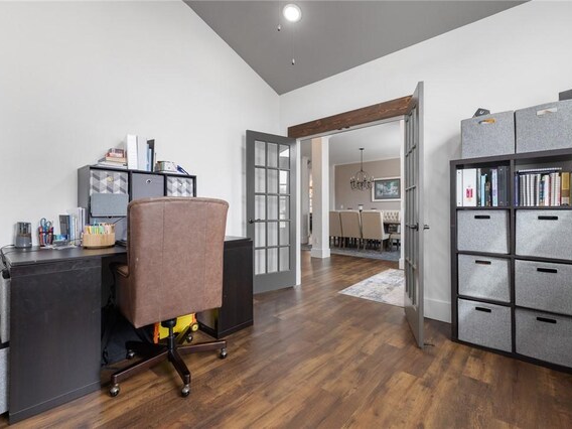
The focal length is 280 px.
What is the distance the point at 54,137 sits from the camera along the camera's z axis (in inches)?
80.5

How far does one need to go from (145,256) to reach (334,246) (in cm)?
652

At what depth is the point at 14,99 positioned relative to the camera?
1872 millimetres

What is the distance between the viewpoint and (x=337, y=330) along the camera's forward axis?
2.40 metres

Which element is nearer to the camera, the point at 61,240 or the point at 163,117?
the point at 61,240

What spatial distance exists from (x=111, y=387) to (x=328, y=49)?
342 cm

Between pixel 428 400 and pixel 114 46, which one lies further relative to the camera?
pixel 114 46

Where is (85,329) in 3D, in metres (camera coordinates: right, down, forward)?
(-1.10, 0.63, 1.51)

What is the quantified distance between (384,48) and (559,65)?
1.40 metres

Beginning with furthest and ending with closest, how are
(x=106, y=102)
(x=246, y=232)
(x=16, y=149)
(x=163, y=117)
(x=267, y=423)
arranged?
(x=246, y=232) > (x=163, y=117) > (x=106, y=102) > (x=16, y=149) > (x=267, y=423)

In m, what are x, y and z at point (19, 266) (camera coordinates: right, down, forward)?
(-1.27, 0.25, 1.31)

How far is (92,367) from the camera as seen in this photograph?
5.03 ft

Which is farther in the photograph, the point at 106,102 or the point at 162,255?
the point at 106,102

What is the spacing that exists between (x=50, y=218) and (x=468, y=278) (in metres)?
3.12

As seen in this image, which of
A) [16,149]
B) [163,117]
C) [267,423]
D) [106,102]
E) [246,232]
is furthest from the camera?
[246,232]

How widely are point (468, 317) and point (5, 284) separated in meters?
2.88

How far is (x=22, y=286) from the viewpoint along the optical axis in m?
1.33

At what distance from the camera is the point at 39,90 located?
6.48 ft

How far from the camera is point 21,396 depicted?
132 centimetres

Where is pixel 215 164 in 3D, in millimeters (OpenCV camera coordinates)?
(-818, -571, 3225)

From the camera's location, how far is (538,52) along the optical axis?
2192 millimetres

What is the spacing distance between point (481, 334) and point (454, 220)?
33.3 inches

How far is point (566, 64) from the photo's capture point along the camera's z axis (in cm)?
209
